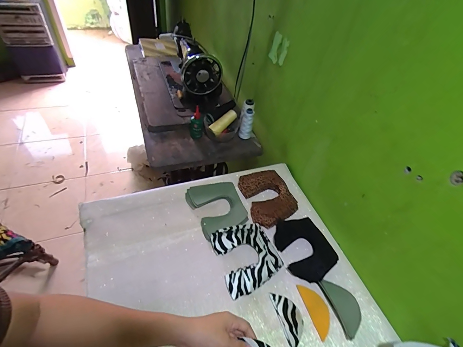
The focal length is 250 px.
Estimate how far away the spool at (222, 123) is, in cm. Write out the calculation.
Edge pixels: (212, 131), (236, 113)
True size ≈ 10.5 cm
Size in pixels = √((236 − 212)² + (131 − 113)²) = 30 px
Depth = focal length × true size ÷ size in pixels = 250 × 10.5 ÷ 30 = 87.5 cm
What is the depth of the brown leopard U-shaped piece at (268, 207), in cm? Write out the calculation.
Edge pixels: (251, 173), (274, 225)
True size ≈ 16.8 cm
Size in pixels = √((274 − 251)² + (225 − 173)²) = 57 px
Depth = focal length × true size ÷ size in pixels = 250 × 16.8 ÷ 57 = 73.7 cm
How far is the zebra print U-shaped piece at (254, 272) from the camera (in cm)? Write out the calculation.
Edge pixels: (225, 228), (251, 293)
True size ≈ 17.1 cm
Size in pixels = √((251 − 225)² + (293 − 228)²) = 70 px
Depth = focal length × true size ÷ size in pixels = 250 × 17.1 ÷ 70 = 61.1 cm
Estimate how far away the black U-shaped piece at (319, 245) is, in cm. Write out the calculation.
Edge pixels: (279, 221), (321, 280)
True size ≈ 18.4 cm
Size in pixels = √((321 − 279)² + (280 − 221)²) = 72 px
Depth = focal length × true size ÷ size in pixels = 250 × 18.4 ÷ 72 = 63.9 cm
